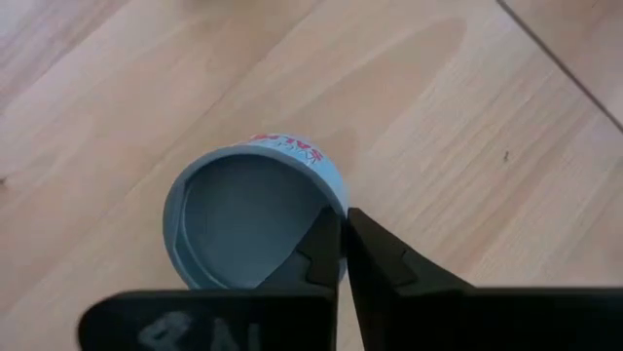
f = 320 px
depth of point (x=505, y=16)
Seen from the camera, point (x=505, y=16) lies at a depth of 0.175 metres.
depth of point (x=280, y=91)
Seen from the camera, point (x=280, y=91) lies at a depth of 0.159 metres.
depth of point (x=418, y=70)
Seen from the camera, point (x=418, y=70) lies at a depth of 0.169 metres.
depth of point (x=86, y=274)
Seen from the camera, point (x=86, y=274) lies at a depth of 0.144 metres.
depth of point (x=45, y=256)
Seen from the camera, point (x=45, y=256) lies at a depth of 0.181 metres.
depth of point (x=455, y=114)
Seen from the camera, point (x=455, y=114) lies at a depth of 0.171 metres.
